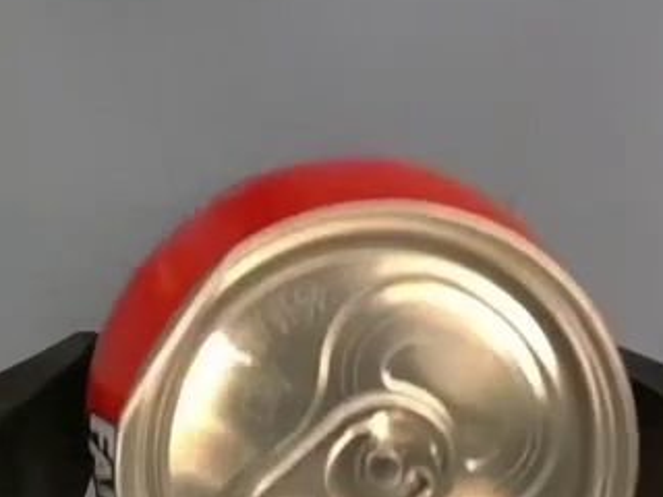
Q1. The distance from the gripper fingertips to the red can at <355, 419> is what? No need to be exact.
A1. 3 centimetres

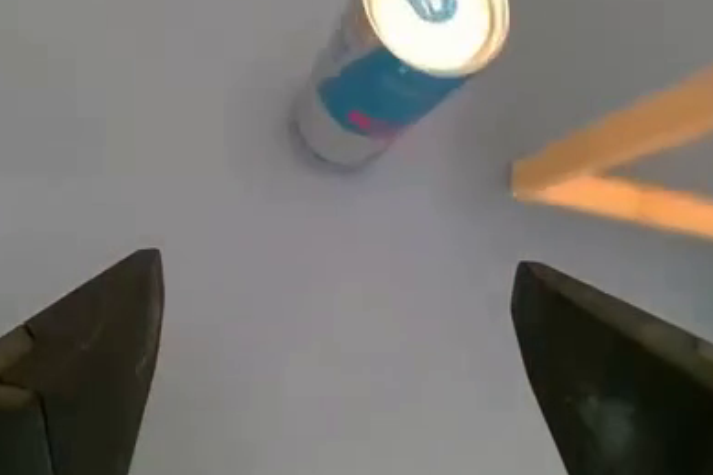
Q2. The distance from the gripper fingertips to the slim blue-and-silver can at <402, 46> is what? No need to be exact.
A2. 11 centimetres

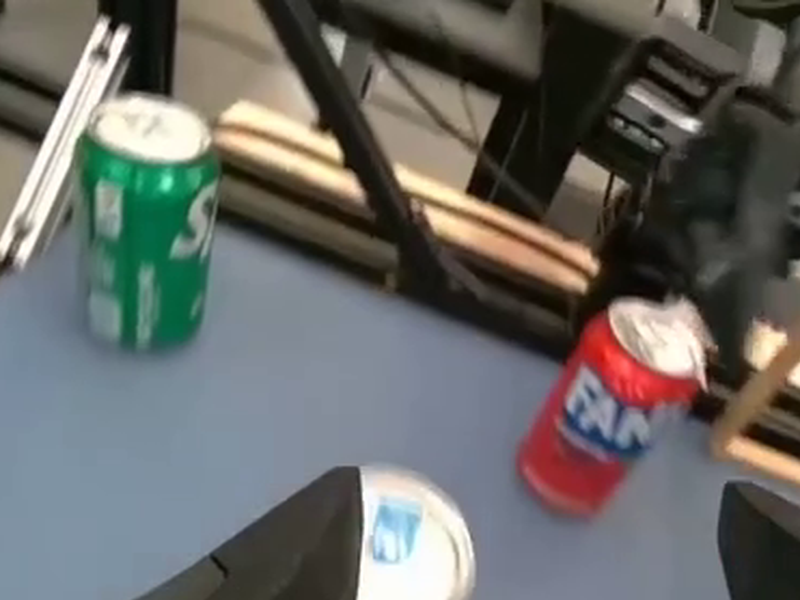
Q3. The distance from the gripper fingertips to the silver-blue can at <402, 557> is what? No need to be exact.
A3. 10 centimetres

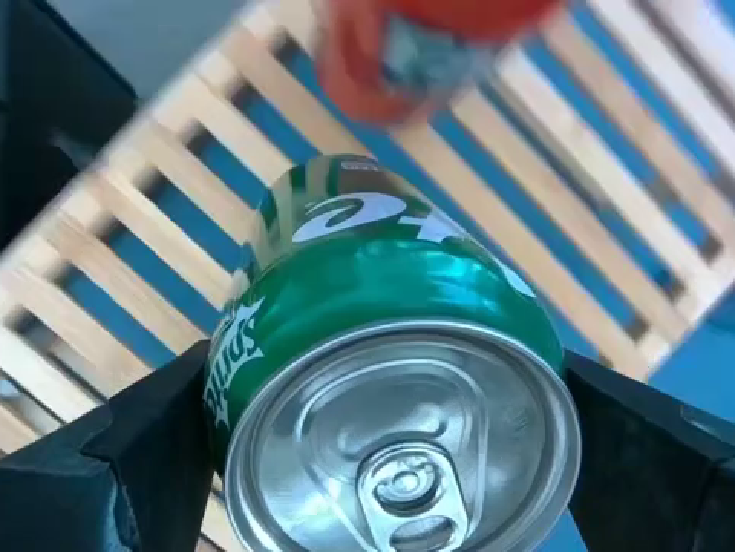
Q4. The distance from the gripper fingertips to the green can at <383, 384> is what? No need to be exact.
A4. 3 centimetres

